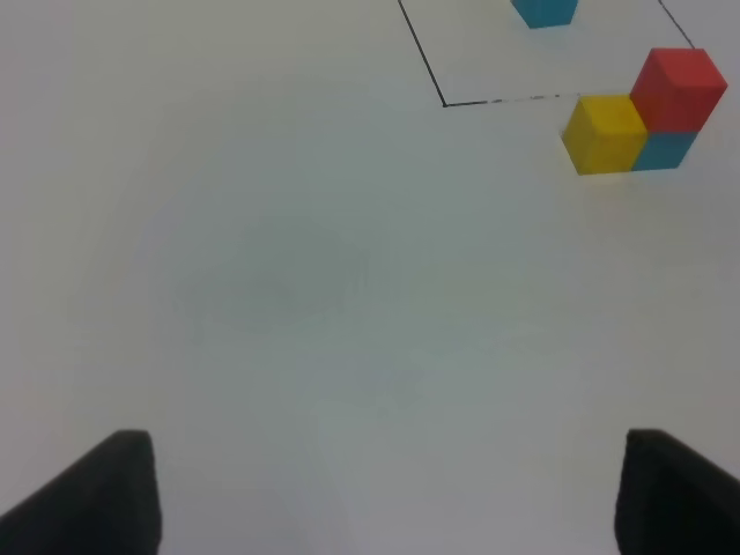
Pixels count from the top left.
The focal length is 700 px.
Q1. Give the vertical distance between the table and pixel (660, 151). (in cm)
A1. Its height is 1.5 centimetres.

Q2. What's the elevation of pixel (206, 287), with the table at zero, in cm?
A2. It's 0.0 centimetres up.

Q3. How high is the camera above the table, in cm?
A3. It's 35.1 centimetres up.

